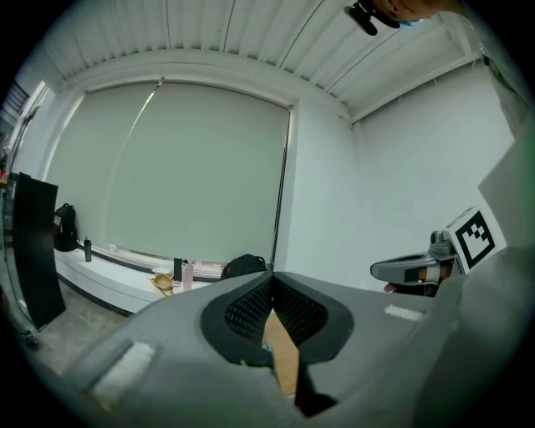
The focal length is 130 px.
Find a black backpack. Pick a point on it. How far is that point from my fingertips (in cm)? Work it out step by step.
Where the fingertips would meet: pixel (277, 270), depth: about 11.0 cm
Black backpack: pixel (246, 265), depth: about 91.6 cm
Ahead = object depth - fingertip depth = 91.6 - 11.0 = 80.6 cm
Right of the fingertips: about -18.4 cm
Down from the fingertips: about 35.3 cm
Distance = sqrt(ahead^2 + right^2 + down^2) = sqrt(80.6^2 + (-18.4)^2 + 35.3^2) = 89.9 cm
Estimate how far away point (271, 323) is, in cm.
60.1
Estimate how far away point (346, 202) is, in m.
1.33
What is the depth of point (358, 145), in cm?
147.9
